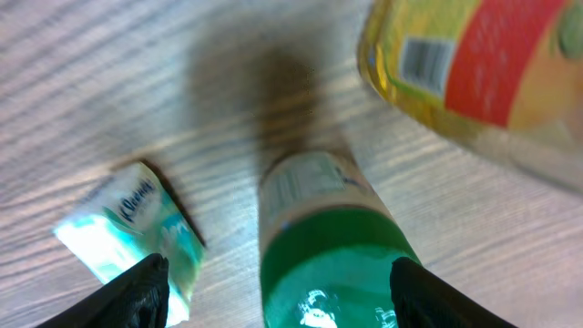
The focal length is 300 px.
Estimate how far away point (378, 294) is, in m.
0.10
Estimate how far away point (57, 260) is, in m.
0.19
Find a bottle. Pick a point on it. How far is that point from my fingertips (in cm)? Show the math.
Where the fingertips would meet: at (288, 271), depth ≈ 9.5 cm
Bottle: at (332, 241), depth ≈ 10.6 cm
Ahead = object depth - fingertip depth = 10.6 - 9.5 = 1.1 cm
Right of the fingertips ≈ 1.6 cm
Down from the fingertips ≈ -0.6 cm
Total distance = sqrt(ahead^2 + right^2 + down^2) = sqrt(1.1^2 + 1.6^2 + (-0.6)^2) = 2.0 cm
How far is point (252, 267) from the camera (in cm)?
20.9
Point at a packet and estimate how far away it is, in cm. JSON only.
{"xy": [126, 223], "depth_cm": 13.0}
